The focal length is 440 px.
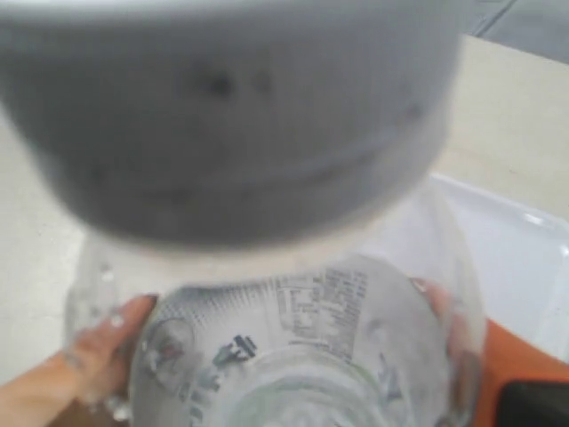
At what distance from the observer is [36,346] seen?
320 millimetres

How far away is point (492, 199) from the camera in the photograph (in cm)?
34.2

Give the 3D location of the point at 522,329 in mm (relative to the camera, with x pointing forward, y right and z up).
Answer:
(282, 152, -86)

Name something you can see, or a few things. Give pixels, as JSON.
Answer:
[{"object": "cap", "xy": [231, 116]}, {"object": "bottle", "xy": [303, 356]}]

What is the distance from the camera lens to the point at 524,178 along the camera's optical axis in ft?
1.194

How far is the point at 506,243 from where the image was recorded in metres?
0.324

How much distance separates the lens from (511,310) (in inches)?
11.46

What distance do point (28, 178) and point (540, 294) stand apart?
459 millimetres

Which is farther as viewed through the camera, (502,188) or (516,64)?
(516,64)

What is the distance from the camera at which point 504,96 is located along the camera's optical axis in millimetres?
433

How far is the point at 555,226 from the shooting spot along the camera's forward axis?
12.67 inches

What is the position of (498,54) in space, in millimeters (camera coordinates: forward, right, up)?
(477, 232, 152)

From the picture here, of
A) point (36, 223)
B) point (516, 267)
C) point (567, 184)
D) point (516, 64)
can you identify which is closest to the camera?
point (516, 267)

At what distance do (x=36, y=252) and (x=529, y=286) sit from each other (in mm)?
387

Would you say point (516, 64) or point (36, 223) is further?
point (516, 64)

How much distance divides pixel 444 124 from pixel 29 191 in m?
0.407

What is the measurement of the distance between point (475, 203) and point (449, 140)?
0.078m

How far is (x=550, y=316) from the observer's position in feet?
0.935
